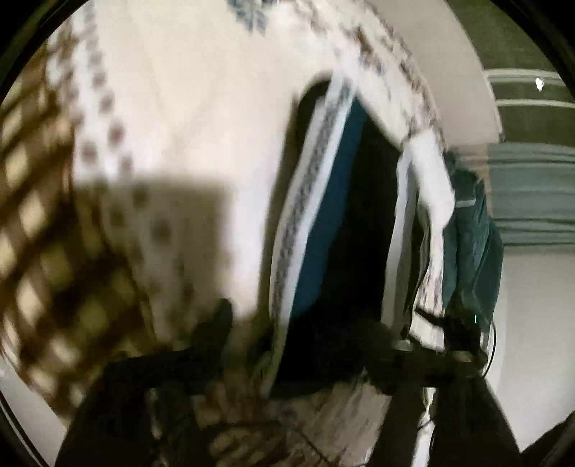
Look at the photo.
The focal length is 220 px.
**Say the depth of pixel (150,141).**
10.4 cm

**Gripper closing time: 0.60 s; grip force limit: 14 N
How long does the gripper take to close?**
The gripper takes 0.60 s to close.

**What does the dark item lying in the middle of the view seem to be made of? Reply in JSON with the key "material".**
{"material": "fabric"}

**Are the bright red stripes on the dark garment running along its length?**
The stripes on the dark garment are pale grey or white, not bright red.

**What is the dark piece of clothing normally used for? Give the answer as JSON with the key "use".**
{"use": "wearing on the body"}

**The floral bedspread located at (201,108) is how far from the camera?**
12.5 cm

